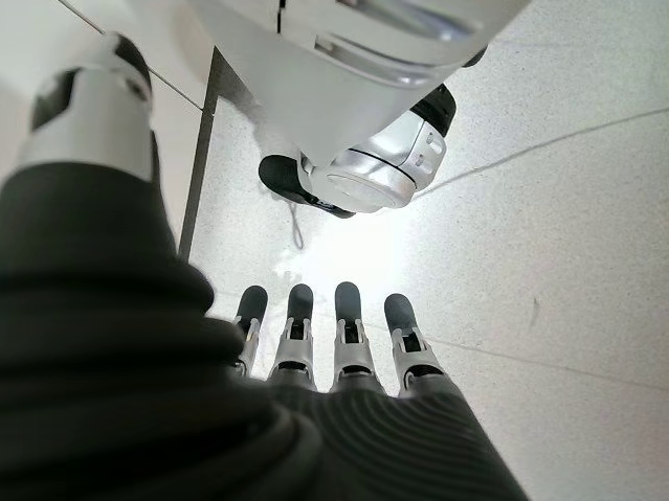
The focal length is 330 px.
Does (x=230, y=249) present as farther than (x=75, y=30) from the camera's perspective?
Yes

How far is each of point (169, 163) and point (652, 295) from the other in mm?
821

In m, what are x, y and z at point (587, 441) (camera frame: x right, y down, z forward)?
(0.452, 0.342, 0.662)

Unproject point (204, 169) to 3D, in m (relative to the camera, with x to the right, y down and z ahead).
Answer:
(-0.215, -0.133, 0.525)

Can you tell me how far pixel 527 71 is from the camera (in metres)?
0.57

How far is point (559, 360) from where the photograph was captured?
63.6 centimetres

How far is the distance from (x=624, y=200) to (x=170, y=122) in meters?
0.74

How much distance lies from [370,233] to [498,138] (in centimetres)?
27.2

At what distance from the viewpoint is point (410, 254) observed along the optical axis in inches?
23.14

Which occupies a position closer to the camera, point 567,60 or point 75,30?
point 75,30

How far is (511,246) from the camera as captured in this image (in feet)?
1.99

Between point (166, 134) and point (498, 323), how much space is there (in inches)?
23.94

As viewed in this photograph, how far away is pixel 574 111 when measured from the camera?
0.59 m

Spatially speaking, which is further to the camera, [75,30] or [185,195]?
[185,195]

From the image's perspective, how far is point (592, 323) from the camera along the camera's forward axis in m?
0.63

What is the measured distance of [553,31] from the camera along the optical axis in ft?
1.88

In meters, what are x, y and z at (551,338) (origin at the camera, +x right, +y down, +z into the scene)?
(0.377, 0.152, 0.629)

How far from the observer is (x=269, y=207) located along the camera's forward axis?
549 mm

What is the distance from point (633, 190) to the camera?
0.61 m

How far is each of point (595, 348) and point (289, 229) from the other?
0.58 m

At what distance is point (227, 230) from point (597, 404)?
0.72 meters
